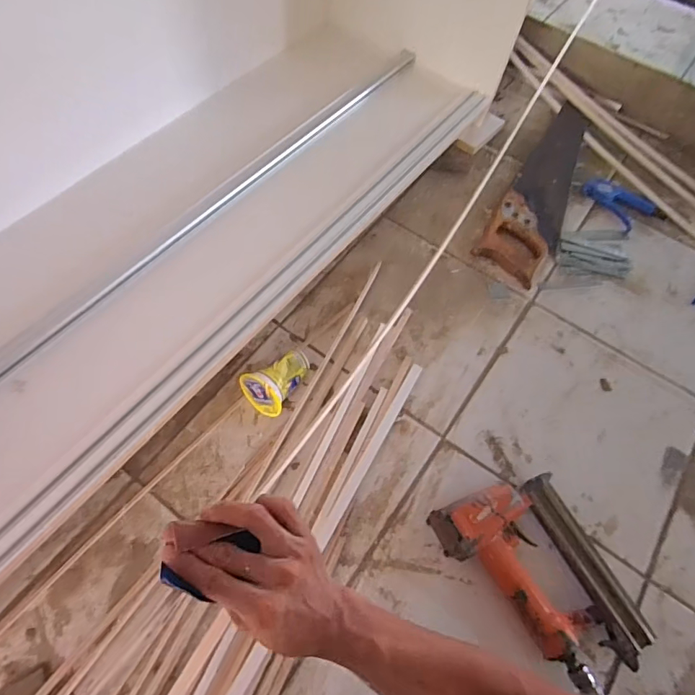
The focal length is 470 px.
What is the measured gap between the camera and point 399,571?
0.59 meters

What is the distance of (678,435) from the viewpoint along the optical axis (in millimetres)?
717

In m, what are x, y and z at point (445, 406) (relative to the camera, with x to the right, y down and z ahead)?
(0.144, 0.088, 0.706)

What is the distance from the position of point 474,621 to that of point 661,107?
1.10 m

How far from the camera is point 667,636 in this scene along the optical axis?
588mm

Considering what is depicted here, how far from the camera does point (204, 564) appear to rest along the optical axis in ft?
1.13

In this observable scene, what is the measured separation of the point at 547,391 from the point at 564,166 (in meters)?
0.49

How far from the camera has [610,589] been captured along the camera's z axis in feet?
1.90

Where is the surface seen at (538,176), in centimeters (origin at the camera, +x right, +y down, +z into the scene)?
(37.3, -33.4, 95.7)

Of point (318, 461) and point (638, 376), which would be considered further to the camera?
point (638, 376)

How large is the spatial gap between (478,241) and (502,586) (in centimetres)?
55.4

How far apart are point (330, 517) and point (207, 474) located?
0.17m

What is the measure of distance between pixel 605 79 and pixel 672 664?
1.07 m

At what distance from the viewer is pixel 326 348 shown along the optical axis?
2.362 feet

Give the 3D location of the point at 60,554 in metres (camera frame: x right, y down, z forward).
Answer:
(-0.349, 0.253, 0.554)

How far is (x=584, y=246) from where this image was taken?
0.89 metres

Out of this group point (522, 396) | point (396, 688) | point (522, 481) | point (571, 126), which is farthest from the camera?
point (571, 126)

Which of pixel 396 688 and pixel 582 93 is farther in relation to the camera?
pixel 582 93

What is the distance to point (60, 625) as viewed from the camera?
520 mm

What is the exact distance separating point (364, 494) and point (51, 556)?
393 millimetres

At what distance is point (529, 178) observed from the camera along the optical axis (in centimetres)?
95.6

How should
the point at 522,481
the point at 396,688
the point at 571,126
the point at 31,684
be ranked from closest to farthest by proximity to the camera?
the point at 396,688
the point at 31,684
the point at 522,481
the point at 571,126

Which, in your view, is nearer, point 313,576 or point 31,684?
point 313,576
